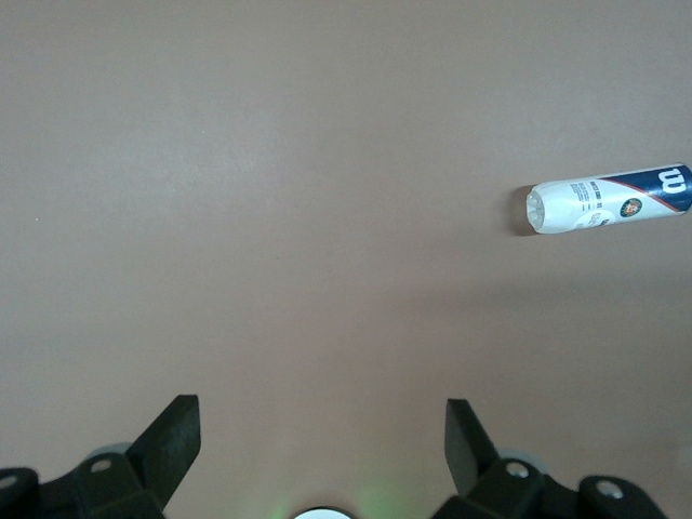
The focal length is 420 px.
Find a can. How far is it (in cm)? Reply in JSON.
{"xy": [587, 202], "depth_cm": 57.1}
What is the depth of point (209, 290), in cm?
65.0
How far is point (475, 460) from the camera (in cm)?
11.6
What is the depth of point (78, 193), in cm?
61.8
